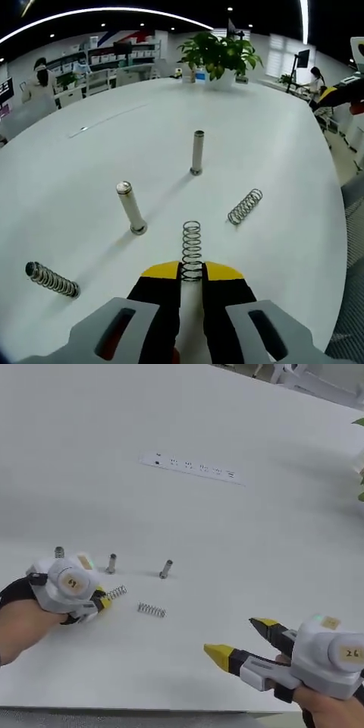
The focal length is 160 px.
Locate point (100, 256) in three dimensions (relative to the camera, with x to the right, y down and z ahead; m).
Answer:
(-0.079, 0.068, 0.126)

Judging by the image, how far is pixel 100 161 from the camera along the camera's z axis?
0.780 ft

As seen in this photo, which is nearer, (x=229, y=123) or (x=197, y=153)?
(x=197, y=153)

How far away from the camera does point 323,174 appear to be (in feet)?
0.73

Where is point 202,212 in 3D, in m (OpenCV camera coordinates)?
(0.021, 0.032, 0.166)

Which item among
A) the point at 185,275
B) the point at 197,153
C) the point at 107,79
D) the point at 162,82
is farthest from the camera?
the point at 107,79

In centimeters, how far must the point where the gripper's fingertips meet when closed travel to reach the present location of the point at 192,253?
2.1

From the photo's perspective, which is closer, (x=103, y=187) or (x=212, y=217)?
(x=212, y=217)

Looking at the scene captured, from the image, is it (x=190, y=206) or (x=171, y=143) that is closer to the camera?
(x=190, y=206)

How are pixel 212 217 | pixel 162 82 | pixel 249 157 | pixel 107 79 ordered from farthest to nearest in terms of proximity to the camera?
pixel 107 79
pixel 162 82
pixel 249 157
pixel 212 217

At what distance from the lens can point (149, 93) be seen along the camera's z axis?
621 mm

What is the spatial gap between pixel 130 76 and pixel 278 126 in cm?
164.5

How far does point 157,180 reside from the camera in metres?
0.20

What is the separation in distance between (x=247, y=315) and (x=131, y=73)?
74.59 inches

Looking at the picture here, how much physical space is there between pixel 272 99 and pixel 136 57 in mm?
6057

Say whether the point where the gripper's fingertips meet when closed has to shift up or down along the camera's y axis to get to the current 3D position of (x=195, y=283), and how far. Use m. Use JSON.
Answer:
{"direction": "down", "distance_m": 0.019}

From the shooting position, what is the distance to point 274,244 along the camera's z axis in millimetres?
133

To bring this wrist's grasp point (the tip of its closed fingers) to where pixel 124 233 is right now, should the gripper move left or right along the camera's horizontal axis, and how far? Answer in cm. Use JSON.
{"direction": "left", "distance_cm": 7.0}

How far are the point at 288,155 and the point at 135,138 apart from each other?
0.30m

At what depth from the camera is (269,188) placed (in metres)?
0.19

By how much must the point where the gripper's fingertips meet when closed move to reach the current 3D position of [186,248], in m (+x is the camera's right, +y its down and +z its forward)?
(-0.010, -0.004, 0.023)

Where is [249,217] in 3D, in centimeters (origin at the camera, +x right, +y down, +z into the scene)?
(7.2, 3.8, 16.0)

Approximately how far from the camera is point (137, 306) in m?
0.05

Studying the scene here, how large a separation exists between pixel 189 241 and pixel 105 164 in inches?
6.96

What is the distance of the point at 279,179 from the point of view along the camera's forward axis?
0.21 meters

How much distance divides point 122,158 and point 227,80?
69.8 centimetres

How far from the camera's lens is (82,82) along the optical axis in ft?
7.75
